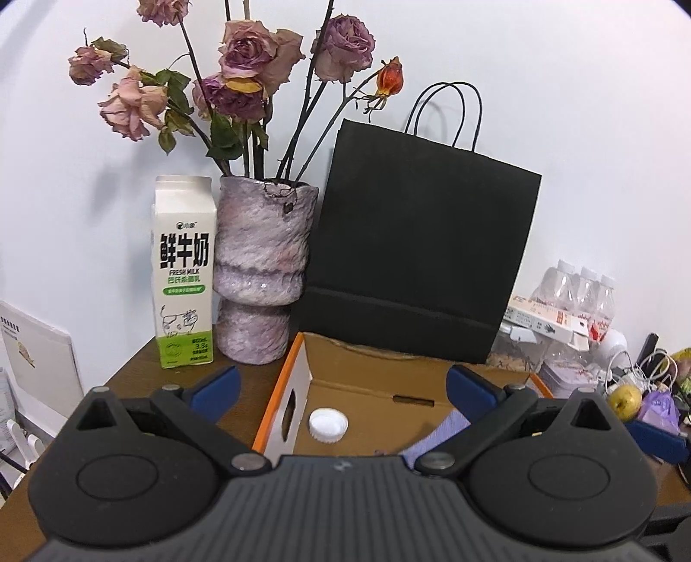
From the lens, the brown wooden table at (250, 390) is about 36.1 centimetres away.
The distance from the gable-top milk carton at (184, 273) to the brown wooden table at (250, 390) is 15.7 centimetres.
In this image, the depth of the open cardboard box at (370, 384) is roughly 39.5 centimetres.
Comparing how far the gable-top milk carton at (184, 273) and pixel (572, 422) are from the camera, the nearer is pixel (572, 422).
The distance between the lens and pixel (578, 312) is 44.5 centimetres.
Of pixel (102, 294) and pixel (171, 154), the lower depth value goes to pixel (171, 154).
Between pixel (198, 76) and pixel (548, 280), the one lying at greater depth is pixel (548, 280).
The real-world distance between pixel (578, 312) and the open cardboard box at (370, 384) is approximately 38.0 centimetres.
